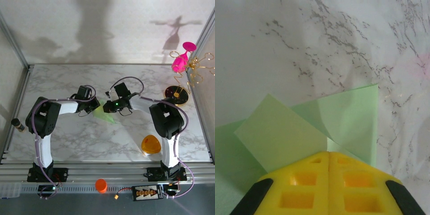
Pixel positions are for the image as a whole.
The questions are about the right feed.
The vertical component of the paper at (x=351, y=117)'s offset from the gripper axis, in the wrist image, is 1.9 cm up.
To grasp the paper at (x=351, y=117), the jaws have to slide right.
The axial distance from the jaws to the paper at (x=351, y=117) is 1.5 cm.
